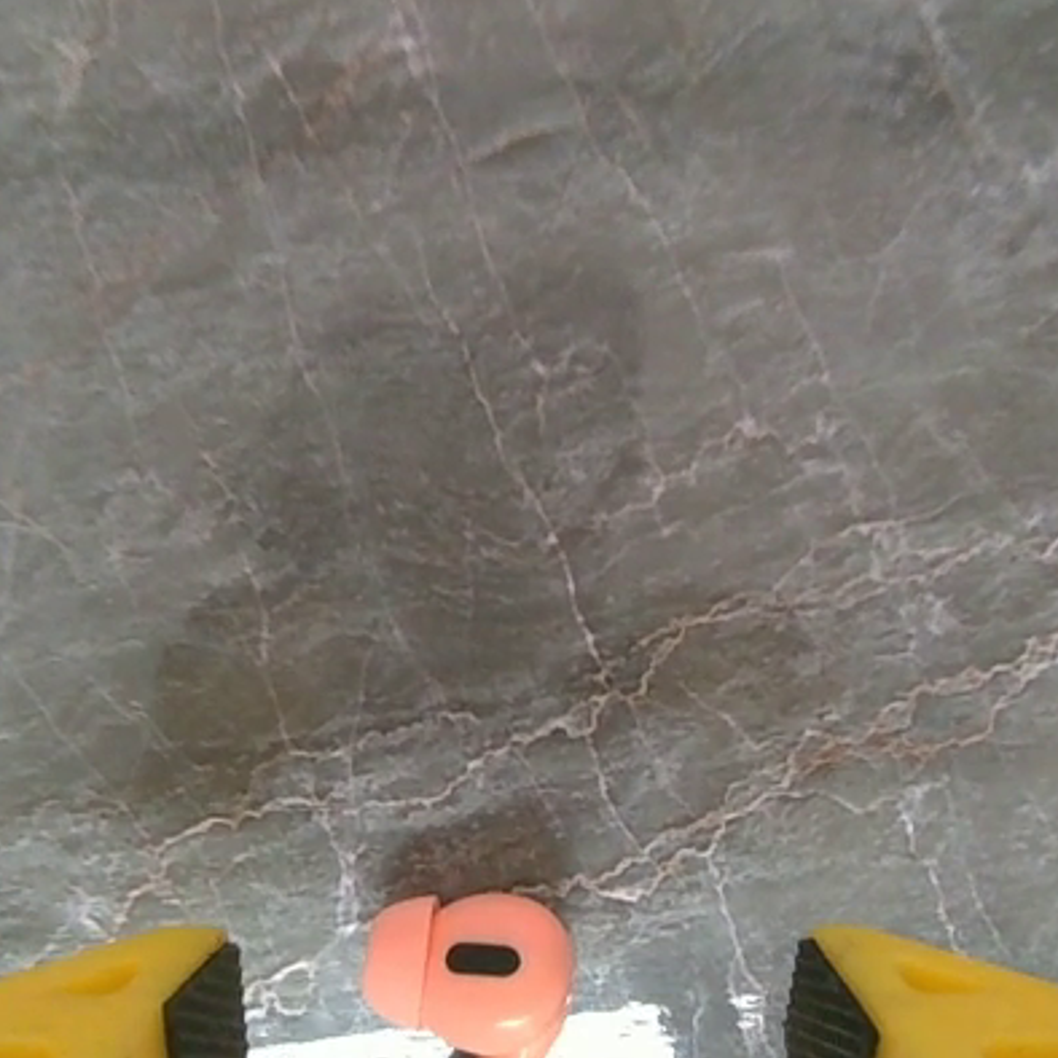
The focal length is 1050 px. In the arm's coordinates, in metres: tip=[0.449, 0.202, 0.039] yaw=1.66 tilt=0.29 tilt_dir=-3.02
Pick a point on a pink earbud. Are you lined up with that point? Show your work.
Pink earbud: at (468, 978)
Spot straight below the gripper: (517, 903)
Error right in the picture ≈ -0.005 m
Error up in the picture ≈ -0.007 m
Picture right, in the arm's axes = (cos(yaw), sin(yaw)) = (cos(1.66), sin(1.66)) = (-0.089, 0.996)
Picture up, in the arm's axes = (-sin(yaw), cos(yaw)) = (-0.996, -0.089)
Move = error right · picture right + error up · picture up = -0.005 · (-0.089, 0.996) + (-0.007) · (-0.996, -0.089) = (0.007, -0.004) m
New position = tip + move = (0.449, 0.202) + (0.007, -0.004) = (0.456, 0.198) m
Distance to move = √(0.007² + (-0.004)²) = 0.008 m
Lined up (within 0.02 m)? 0.008 < 0.02, so yes
